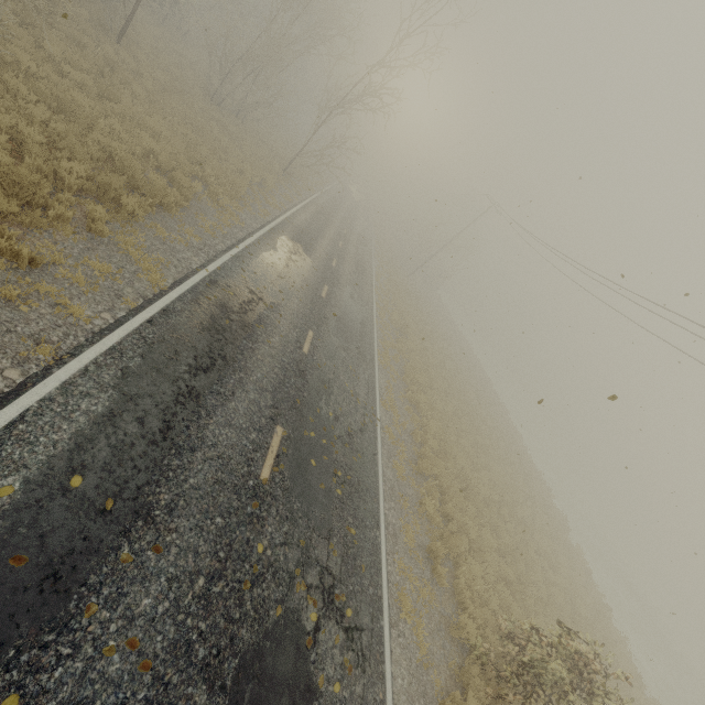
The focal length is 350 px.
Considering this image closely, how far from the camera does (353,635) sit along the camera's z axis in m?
6.18

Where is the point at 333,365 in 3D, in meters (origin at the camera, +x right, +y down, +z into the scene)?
(-0.66, 0.43, 12.03)

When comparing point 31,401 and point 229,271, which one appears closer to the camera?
point 31,401

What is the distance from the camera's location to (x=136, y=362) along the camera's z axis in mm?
6262

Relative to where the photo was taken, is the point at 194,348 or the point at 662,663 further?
the point at 662,663

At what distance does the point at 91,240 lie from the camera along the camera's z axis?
7539 mm

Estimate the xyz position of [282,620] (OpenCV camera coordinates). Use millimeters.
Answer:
(-1058, 4057, 5332)

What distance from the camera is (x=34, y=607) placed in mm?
3549

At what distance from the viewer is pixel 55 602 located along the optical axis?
368cm

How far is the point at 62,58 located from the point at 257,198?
316 inches

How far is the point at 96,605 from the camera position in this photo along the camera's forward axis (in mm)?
3871

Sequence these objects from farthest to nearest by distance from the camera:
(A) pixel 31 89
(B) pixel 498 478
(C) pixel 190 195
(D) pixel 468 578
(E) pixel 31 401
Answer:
1. (B) pixel 498 478
2. (C) pixel 190 195
3. (D) pixel 468 578
4. (A) pixel 31 89
5. (E) pixel 31 401

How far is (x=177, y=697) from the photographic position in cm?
391

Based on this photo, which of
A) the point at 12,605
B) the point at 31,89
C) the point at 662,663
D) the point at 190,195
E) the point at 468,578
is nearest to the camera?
the point at 12,605

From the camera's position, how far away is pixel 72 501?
4320mm

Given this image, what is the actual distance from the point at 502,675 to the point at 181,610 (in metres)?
7.84

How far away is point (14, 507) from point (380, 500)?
7.47 meters

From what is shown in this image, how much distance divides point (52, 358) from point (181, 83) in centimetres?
2108

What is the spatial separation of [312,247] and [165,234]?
10103mm

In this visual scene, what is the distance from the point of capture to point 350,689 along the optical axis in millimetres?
5551

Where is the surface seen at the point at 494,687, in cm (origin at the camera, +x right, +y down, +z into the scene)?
(310, 736, 773)

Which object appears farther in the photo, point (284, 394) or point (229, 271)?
point (229, 271)
